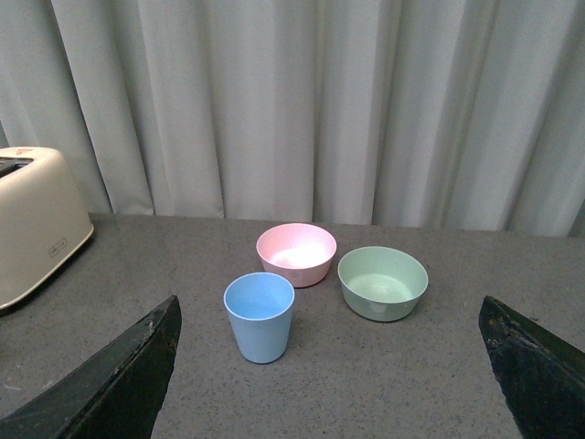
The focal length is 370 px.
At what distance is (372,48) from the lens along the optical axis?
1.752 feet

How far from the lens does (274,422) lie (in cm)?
36.0

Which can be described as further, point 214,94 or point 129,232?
point 129,232

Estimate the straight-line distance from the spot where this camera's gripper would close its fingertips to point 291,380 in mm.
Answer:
336

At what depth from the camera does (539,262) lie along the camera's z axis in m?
0.59

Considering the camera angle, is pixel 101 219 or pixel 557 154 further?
pixel 101 219

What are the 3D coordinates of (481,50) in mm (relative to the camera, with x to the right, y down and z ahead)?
(295, -272, 566)

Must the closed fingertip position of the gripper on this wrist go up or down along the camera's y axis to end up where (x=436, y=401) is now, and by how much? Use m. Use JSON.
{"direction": "down", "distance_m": 0.164}

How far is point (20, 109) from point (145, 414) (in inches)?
28.60

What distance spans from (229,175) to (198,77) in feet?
0.59

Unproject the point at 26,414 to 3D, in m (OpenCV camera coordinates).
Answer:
(-0.044, 0.032, 0.060)

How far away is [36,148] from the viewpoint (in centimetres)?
57.5

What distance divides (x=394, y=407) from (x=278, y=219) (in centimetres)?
41.0

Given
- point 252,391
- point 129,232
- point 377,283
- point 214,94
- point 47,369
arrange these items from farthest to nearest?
point 129,232 > point 214,94 > point 377,283 > point 47,369 > point 252,391

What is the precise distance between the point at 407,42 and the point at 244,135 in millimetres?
299

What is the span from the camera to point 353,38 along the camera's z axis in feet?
1.76

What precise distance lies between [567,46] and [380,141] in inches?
11.45

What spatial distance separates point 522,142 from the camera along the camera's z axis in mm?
598

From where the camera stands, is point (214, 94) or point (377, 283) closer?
point (377, 283)

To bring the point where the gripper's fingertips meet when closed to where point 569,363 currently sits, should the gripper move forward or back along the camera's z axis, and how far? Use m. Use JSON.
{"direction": "back", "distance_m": 0.028}

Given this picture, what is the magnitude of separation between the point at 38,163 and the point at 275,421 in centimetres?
48.5

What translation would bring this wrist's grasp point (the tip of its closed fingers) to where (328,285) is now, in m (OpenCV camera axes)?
(0.045, 0.069, 0.440)

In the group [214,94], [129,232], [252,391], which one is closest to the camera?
[252,391]

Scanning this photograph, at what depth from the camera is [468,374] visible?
40.8 cm

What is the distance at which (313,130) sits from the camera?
62.0cm

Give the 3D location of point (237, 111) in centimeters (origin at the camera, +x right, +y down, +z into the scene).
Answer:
(-9.3, -18.9, 60.8)

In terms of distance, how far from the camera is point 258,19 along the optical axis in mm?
524
